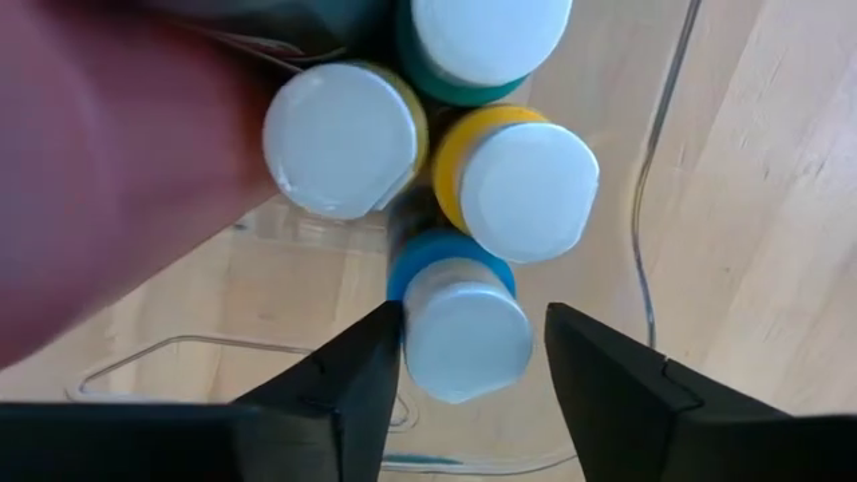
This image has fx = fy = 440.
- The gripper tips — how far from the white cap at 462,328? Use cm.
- 2.6 cm
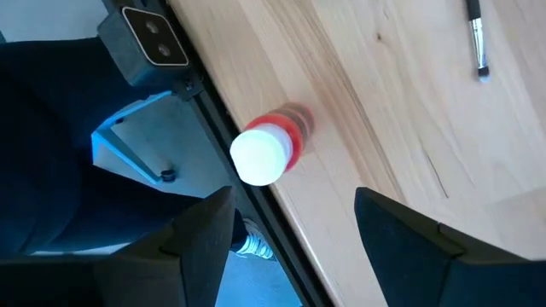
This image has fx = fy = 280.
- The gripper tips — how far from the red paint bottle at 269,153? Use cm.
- 2.7 cm
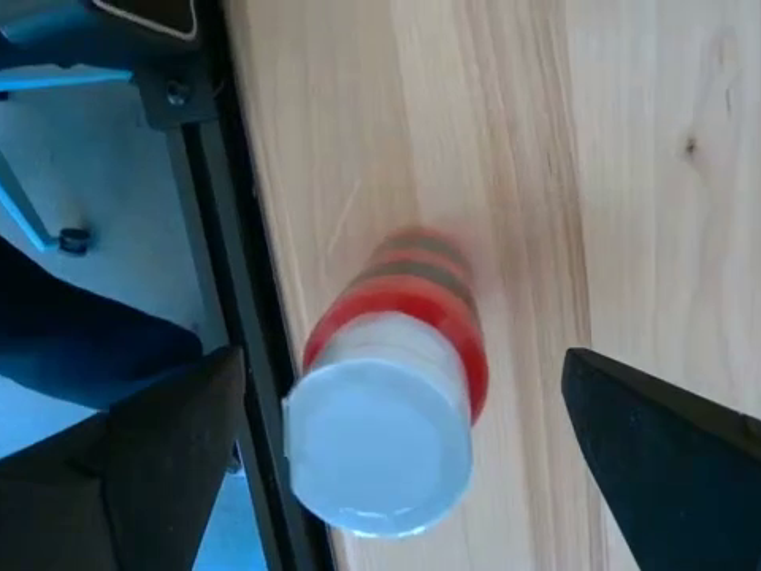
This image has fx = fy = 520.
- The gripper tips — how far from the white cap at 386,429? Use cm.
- 4.3 cm
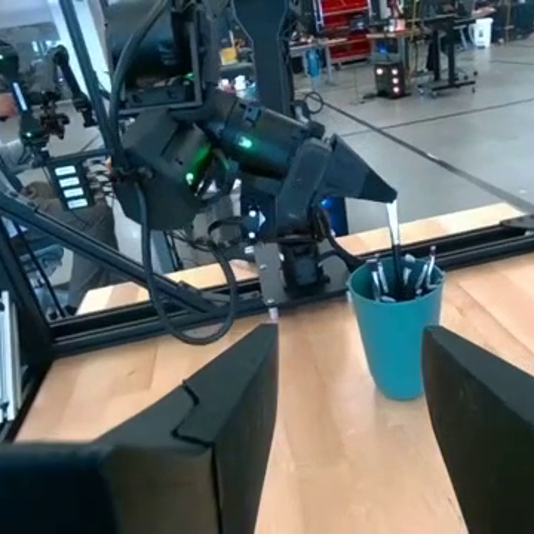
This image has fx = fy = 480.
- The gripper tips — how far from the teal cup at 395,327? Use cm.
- 32.0 cm
